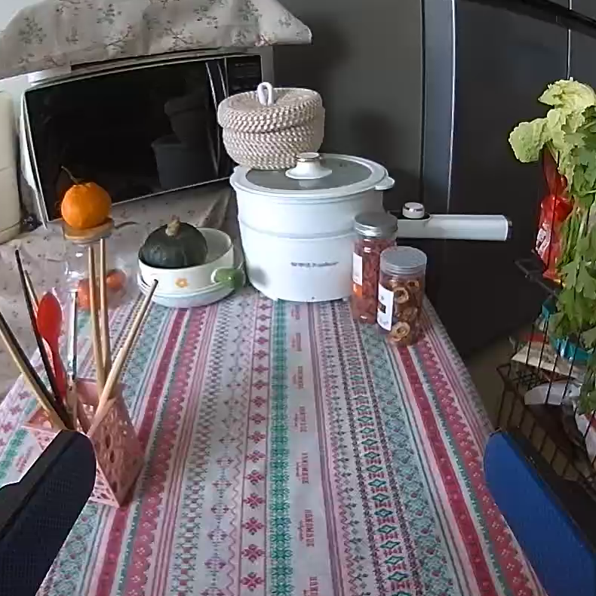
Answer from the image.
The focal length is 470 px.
In a selfie-style mirrored version of this photo, is the green squash on the right side?
A) no B) yes
=> B
If the image were rotated 180 degrees in its own plane, which side of the jar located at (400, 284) would the green squash be on, right or left?
A) right B) left
=> A
From the camera's view, does putting your hand on the left side of the white cooker and pushing move the white cooker toward the jar?
A) yes B) no
=> A
